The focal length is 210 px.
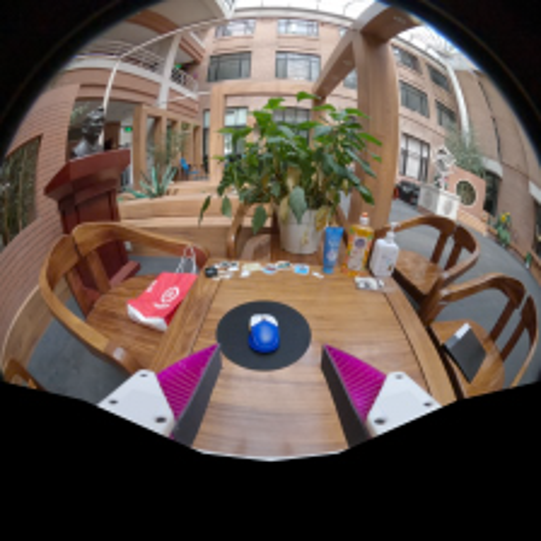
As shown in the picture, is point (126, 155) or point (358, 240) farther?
point (126, 155)

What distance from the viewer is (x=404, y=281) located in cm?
102.6

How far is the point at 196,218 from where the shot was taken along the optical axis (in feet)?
6.116

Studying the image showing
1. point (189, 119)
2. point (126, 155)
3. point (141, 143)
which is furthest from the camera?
point (189, 119)

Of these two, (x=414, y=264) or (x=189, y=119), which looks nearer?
(x=414, y=264)

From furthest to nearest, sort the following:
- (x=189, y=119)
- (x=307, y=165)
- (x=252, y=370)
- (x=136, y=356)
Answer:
(x=189, y=119) → (x=307, y=165) → (x=136, y=356) → (x=252, y=370)

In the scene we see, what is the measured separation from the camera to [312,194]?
1.023m

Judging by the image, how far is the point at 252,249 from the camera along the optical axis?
1.229 metres

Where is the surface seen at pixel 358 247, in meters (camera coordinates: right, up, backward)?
(0.282, 0.072, -0.637)

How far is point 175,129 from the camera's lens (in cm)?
529.6

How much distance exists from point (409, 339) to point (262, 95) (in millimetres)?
5065

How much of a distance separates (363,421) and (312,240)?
109.1 cm

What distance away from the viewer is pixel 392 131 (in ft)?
3.986

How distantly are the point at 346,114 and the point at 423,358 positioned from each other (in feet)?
3.345

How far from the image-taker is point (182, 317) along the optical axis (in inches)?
19.06

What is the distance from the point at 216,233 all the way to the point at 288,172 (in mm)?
979

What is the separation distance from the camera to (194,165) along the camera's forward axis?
6054 millimetres

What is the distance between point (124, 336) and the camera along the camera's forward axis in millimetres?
593

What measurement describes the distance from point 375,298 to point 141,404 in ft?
2.117

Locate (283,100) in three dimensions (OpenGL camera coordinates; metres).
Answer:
(0.061, 0.794, -0.746)

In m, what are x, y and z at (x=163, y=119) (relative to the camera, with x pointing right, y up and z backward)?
(-3.126, 4.360, -4.295)

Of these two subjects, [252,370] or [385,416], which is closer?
[385,416]

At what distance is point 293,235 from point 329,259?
1.490 feet
